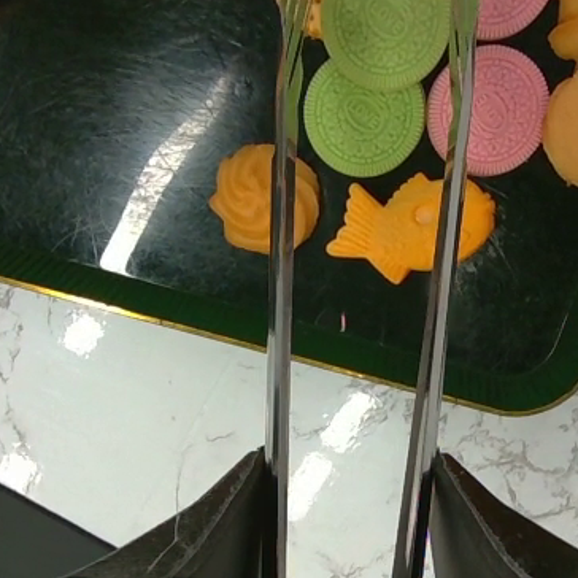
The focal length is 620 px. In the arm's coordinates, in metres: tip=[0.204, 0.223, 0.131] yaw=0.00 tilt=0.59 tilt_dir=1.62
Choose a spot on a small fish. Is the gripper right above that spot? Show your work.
Small fish: at (399, 221)
Where the gripper would land: (358, 365)
Gap right in the image: about 0.015 m
Gap up in the image: about 0.055 m
Image right, in the arm's axes = (cos(yaw), sin(yaw)) = (cos(0.00), sin(0.00)) = (1.000, 0.000)
Image up, in the arm's axes = (-sin(yaw), cos(yaw)) = (0.000, 1.000)
Move = gap right * image right + gap up * image up = 0.015 * (1.000, 0.000) + 0.055 * (0.000, 1.000) = (0.015, 0.055) m
New position = tip + move = (0.204, 0.223) + (0.015, 0.055) = (0.219, 0.278) m
Distance to move = sqrt(0.015^2 + 0.055^2) = 0.057 m
Lined up (within 0.02 m)? 0.057 >= 0.02, so no
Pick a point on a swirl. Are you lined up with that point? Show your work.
Swirl: at (250, 196)
Where the gripper would land: (358, 365)
Gap right in the image: about -0.040 m
Gap up in the image: about 0.064 m
Image right, in the arm's axes = (cos(yaw), sin(yaw)) = (cos(0.00), sin(0.00)) = (1.000, 0.000)
Image up, in the arm's axes = (-sin(yaw), cos(yaw)) = (0.000, 1.000)
Move = gap right * image right + gap up * image up = -0.040 * (1.000, 0.000) + 0.064 * (0.000, 1.000) = (-0.040, 0.064) m
New position = tip + move = (0.204, 0.223) + (-0.040, 0.064) = (0.164, 0.287) m
Distance to move = sqrt((-0.040)^2 + 0.064^2) = 0.075 m
Lined up (within 0.02 m)? 0.075 >= 0.02, so no
